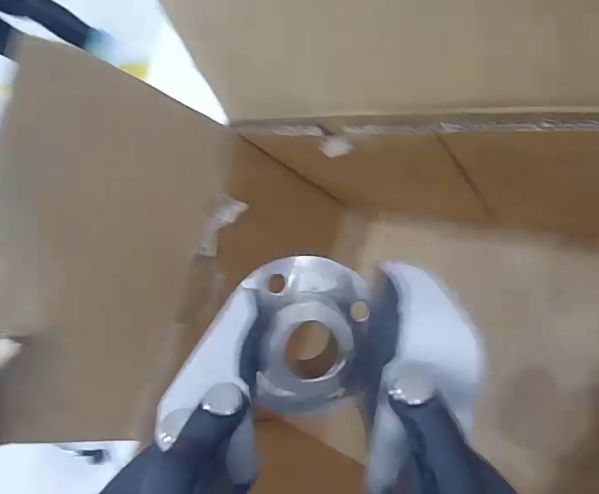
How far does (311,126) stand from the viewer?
0.812 ft

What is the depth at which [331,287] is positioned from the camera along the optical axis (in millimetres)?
126

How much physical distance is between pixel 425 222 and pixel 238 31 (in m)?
0.21

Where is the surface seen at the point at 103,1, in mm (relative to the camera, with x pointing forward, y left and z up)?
(2569, 1147, 1427)

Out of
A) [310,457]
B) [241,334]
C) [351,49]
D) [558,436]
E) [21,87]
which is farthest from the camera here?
[310,457]

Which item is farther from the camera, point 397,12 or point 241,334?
point 397,12

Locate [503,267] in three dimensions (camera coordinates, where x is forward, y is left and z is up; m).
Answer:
(0.301, -0.153, -0.015)

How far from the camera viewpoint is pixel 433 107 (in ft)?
0.63

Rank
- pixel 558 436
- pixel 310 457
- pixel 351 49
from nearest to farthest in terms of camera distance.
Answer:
pixel 351 49, pixel 558 436, pixel 310 457

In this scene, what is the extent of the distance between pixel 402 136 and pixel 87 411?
9.70 inches

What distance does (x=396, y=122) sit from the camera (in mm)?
210

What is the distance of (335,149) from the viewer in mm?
261

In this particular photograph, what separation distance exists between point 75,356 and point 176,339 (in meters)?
0.06

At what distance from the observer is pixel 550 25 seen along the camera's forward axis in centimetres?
13.8

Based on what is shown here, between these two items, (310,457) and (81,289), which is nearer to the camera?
(81,289)

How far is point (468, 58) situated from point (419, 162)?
0.08m

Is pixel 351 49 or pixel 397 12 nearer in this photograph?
pixel 397 12

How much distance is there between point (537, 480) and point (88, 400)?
11.84 inches

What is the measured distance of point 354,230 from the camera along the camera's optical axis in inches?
15.43

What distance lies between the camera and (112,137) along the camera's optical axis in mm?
242

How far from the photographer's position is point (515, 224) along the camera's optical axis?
296 millimetres

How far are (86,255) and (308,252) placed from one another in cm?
18.2

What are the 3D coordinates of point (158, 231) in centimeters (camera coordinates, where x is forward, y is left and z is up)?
(26.3, 8.9, 0.9)
